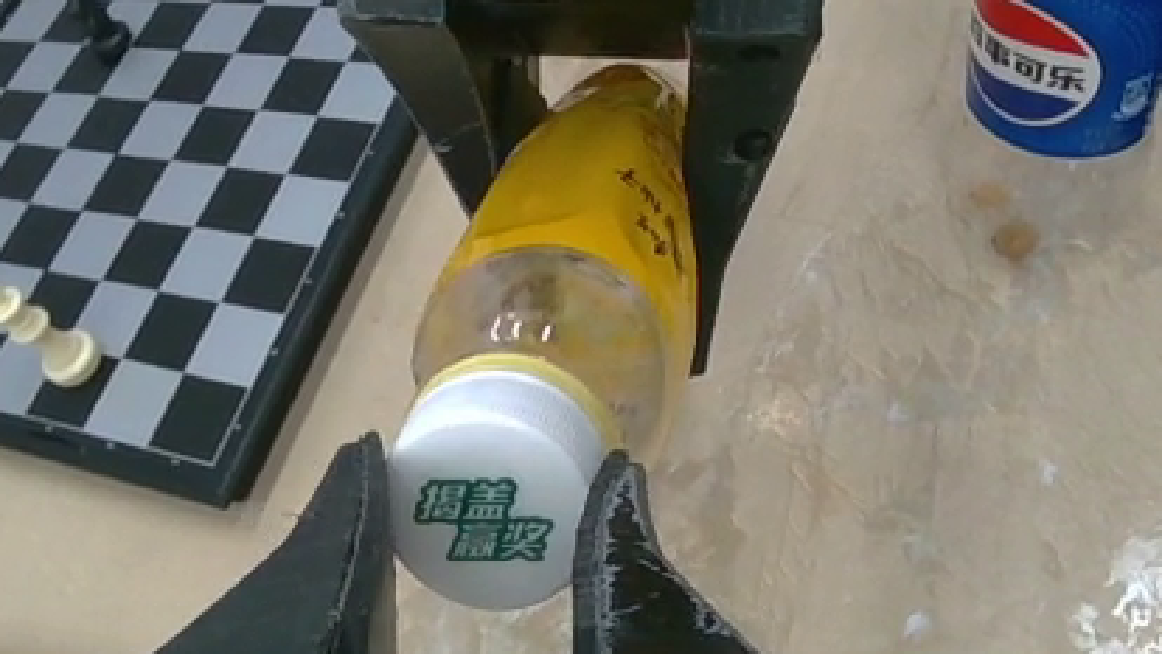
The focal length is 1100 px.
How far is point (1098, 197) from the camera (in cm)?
42.2
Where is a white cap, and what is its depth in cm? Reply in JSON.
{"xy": [498, 453], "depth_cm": 14.0}
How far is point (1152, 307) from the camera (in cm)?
39.3
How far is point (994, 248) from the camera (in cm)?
42.2
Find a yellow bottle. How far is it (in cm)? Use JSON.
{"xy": [554, 341], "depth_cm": 16.6}
